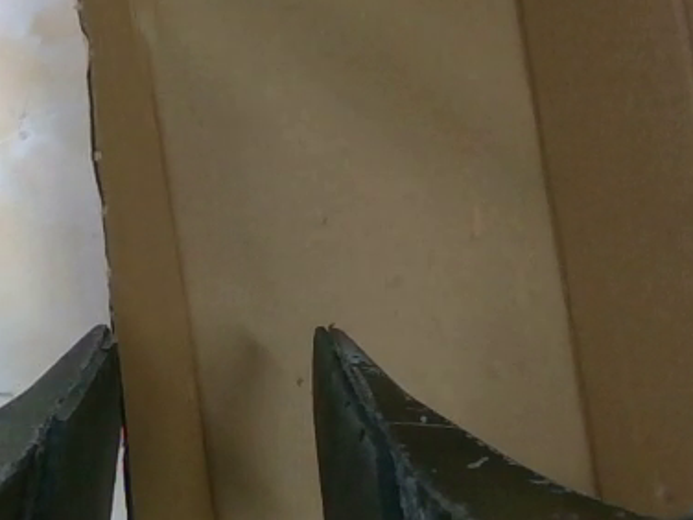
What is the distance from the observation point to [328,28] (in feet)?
0.591

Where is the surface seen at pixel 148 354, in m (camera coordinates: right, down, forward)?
(-0.039, 0.018, 0.151)

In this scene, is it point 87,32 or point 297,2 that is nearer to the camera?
point 87,32

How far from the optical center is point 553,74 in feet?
0.575

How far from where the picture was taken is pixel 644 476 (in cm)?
16.5

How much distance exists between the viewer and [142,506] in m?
0.141

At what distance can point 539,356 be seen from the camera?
0.183m

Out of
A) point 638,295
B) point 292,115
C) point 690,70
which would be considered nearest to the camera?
point 690,70

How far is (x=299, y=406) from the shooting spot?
0.178 m

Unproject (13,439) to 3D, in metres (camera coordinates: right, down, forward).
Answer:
(-0.038, 0.021, 0.086)

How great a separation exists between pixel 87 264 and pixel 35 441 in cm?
9.5

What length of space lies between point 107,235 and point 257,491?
0.070 m

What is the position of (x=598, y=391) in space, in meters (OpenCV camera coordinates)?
(0.051, 0.027, 0.177)

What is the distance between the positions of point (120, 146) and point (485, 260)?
8.4 centimetres

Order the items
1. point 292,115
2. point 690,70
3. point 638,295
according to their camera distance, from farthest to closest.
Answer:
point 292,115
point 638,295
point 690,70

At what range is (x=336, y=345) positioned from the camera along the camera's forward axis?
135mm

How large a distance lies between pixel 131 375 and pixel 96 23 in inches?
2.71

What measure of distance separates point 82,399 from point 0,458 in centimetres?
2.2

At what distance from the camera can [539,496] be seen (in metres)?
0.080

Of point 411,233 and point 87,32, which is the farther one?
point 411,233

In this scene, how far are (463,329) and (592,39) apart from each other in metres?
0.065

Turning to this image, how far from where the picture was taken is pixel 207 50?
177mm

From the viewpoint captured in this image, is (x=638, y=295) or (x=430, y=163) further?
(x=430, y=163)
